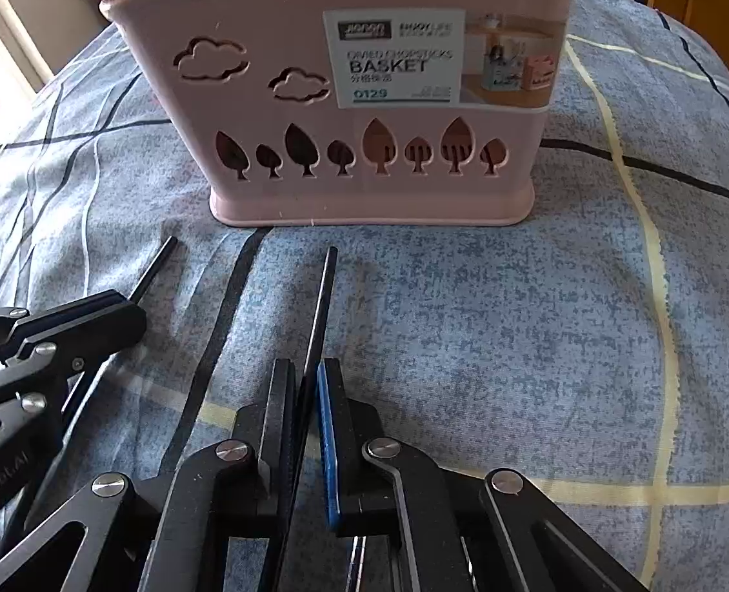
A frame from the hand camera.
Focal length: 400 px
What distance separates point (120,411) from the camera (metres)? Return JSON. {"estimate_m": 0.125}
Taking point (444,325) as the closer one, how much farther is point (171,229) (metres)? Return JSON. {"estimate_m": 0.030}
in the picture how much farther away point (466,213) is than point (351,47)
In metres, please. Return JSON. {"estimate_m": 0.056}
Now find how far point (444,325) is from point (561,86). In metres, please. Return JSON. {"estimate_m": 0.175}
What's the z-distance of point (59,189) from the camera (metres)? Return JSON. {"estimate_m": 0.193}
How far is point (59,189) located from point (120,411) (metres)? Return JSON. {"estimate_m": 0.168}
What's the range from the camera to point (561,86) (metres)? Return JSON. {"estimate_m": 0.194}
